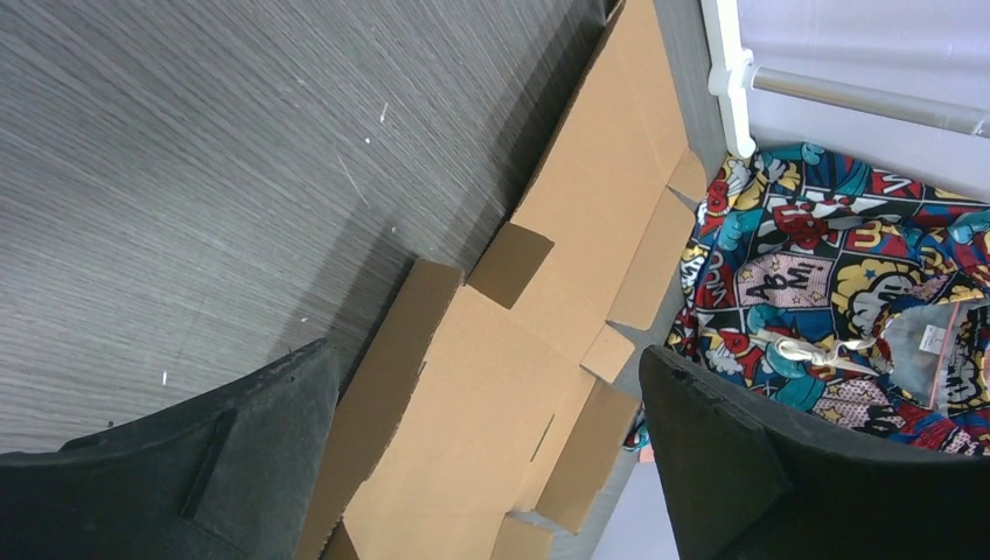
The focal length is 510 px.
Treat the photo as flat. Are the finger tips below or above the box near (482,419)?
The finger tips appear above the box near (482,419) in the photo.
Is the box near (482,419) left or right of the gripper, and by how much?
About 8 mm to the left.
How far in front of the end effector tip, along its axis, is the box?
114 mm along the approach axis.
